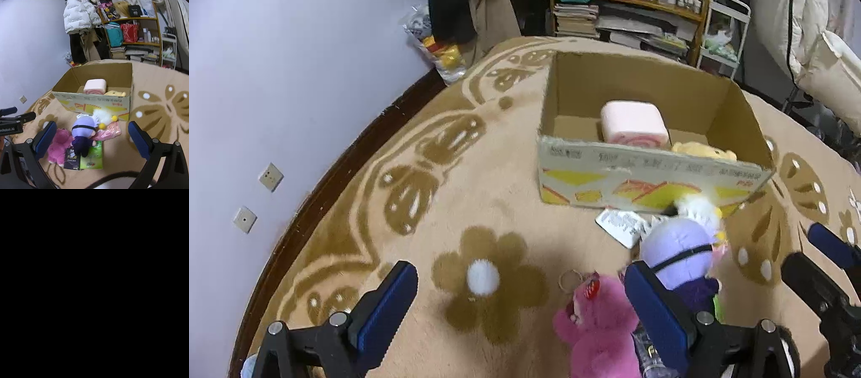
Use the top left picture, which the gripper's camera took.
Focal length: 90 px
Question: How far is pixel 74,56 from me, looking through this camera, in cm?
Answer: Approximately 113.0 cm

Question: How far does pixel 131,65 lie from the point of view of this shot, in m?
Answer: Approximately 0.248 m

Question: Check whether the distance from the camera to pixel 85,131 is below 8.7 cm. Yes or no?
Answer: No

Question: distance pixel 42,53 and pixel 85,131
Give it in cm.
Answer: Approximately 121.5 cm

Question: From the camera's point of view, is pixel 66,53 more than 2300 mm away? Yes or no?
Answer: No

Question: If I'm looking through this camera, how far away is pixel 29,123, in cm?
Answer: Approximately 33.1 cm

